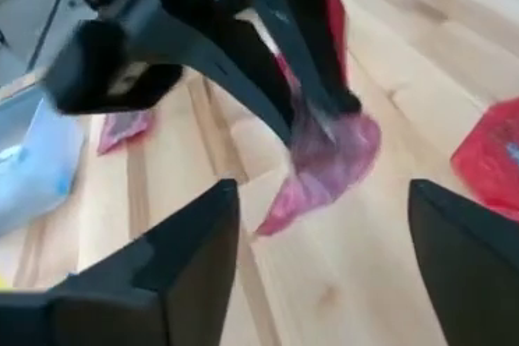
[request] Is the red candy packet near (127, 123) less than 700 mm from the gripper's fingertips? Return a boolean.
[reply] True
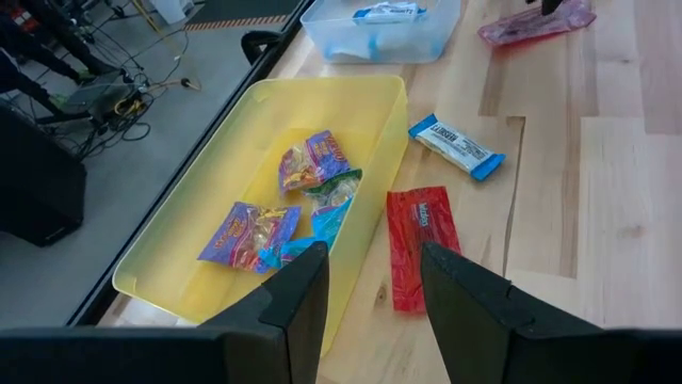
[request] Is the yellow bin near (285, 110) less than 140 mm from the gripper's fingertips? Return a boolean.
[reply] False
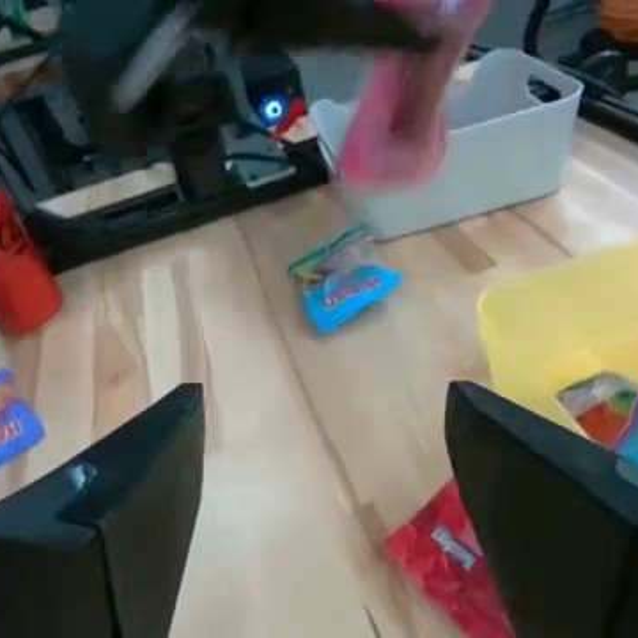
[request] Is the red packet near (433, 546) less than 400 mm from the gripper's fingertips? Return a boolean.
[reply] True
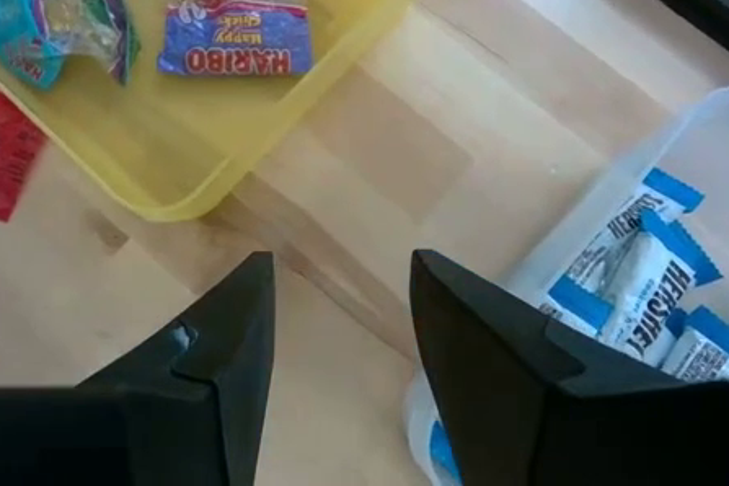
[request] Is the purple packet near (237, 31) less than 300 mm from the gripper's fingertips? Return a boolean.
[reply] True
